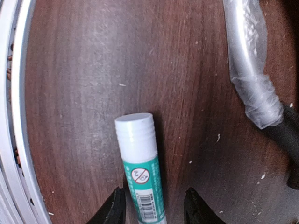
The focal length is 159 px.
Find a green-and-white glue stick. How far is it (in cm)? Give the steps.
Location: (139, 163)
Edges: (124, 171), (159, 167)
Apparent span = sqrt((159 - 124)^2 + (171 - 167)^2) = 35 px
True span ≈ 1.8 cm
Depth = focal length * true span / apparent span = 159 * 1.8 / 35 = 8.2 cm
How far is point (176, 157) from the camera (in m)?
0.095
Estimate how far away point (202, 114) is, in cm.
9.0
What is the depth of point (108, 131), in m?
0.092
